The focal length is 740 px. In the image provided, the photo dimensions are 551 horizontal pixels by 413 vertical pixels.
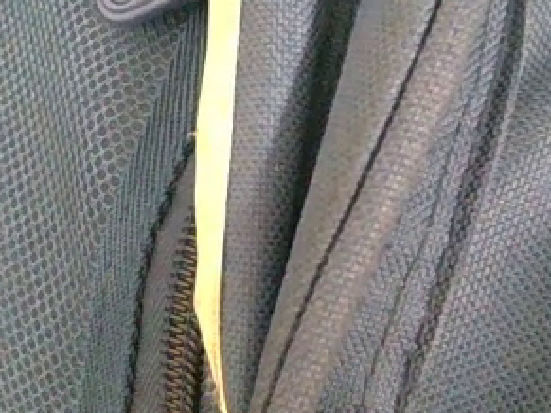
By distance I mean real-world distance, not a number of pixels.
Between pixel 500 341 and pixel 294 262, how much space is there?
0.037m

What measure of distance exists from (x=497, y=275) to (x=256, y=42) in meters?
0.045

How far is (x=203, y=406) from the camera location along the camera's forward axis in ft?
0.324

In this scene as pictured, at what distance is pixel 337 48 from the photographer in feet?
0.309

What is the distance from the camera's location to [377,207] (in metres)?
0.079

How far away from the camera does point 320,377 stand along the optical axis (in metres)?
0.077

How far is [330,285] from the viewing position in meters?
0.078

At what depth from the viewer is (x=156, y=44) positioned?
4.31 inches

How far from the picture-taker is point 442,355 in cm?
10.0

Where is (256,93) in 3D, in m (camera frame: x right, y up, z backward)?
(-0.002, 0.014, -0.090)

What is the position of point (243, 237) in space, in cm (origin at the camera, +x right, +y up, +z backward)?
(-0.4, -0.4, -8.8)

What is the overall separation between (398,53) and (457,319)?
3.9 cm

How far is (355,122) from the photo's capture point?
82 millimetres

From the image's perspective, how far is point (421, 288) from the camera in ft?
0.326

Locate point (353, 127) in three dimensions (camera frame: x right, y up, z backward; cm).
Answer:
(0.9, 0.9, -8.2)
